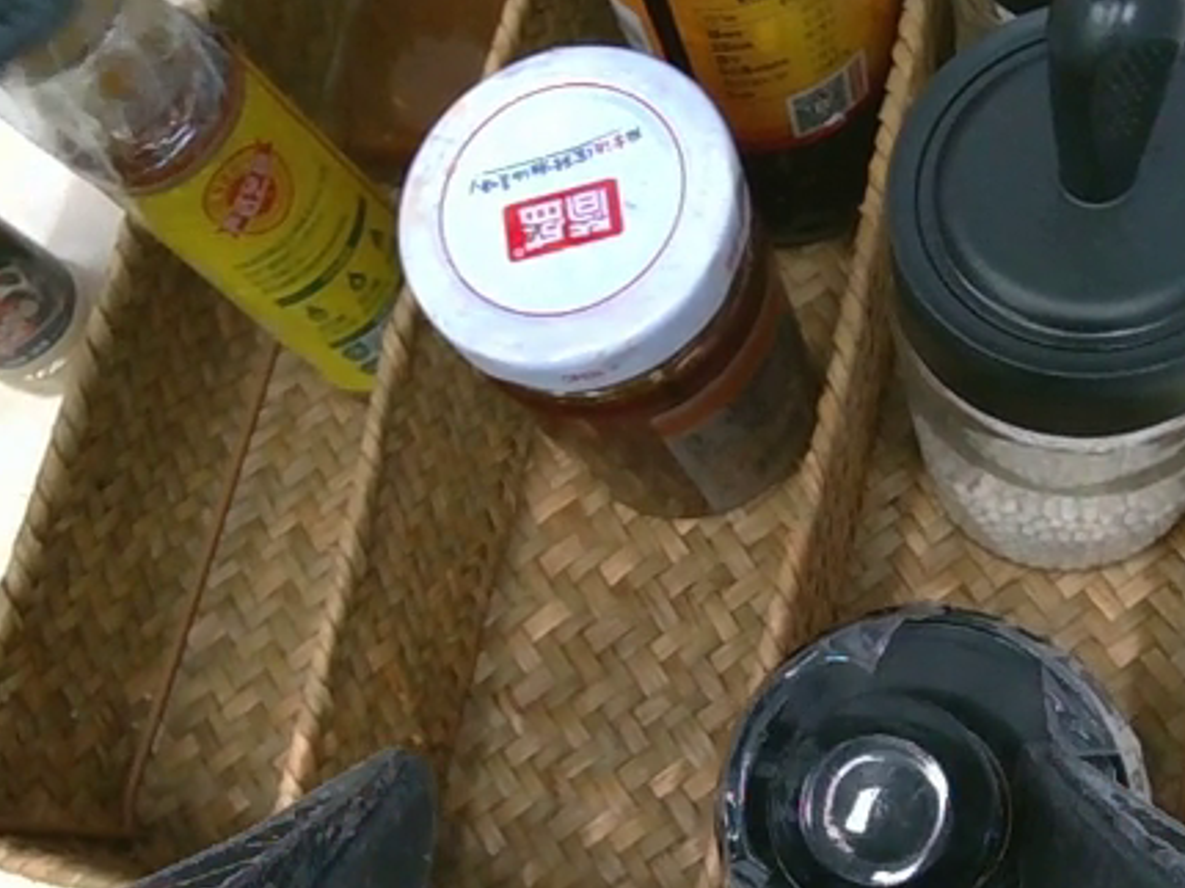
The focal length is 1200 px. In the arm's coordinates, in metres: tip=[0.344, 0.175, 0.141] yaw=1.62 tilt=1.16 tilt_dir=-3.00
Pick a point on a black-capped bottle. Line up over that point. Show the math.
Black-capped bottle: pixel (908, 823)
Going straight down, the gripper lands at: (733, 780)
Gap right in the image ≈ 0.023 m
Gap up in the image ≈ -0.007 m
Image right, in the arm's axes = (cos(yaw), sin(yaw)) = (cos(1.62), sin(1.62)) = (-0.049, 0.999)
Image up, in the arm's axes = (-sin(yaw), cos(yaw)) = (-0.999, -0.049)
Move = gap right × image right + gap up × image up = 0.023 × (-0.049, 0.999) + (-0.007) × (-0.999, -0.049) = (0.006, 0.023) m
Goal = tip + move = (0.344, 0.175) + (0.006, 0.023) = (0.350, 0.198) m
Distance to move = √(0.006² + 0.023²) = 0.024 m
Lined up to begin with (within 0.02 m)? 0.024 ≥ 0.02, so no
